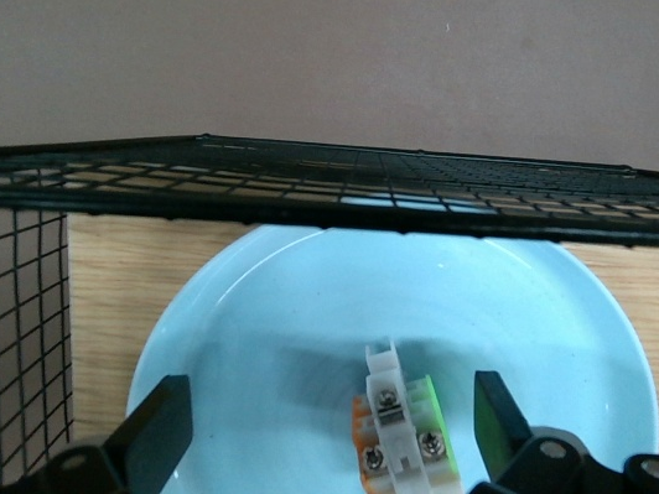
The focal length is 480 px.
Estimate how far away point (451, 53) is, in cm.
31.9
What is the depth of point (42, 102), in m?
0.323
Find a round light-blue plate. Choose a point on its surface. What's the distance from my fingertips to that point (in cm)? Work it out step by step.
Where the fingertips would meet: pixel (335, 383), depth ≈ 16.4 cm
Round light-blue plate: pixel (269, 329), depth ≈ 17.6 cm
Ahead = object depth − fingertip depth = 17.6 − 16.4 = 1.2 cm
Right of the fingertips ≈ -2.5 cm
Down from the fingertips ≈ -1.5 cm
Distance = √(ahead² + right² + down²) = √(1.2² + (-2.5)² + (-1.5)²) = 3.2 cm
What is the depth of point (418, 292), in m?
0.177
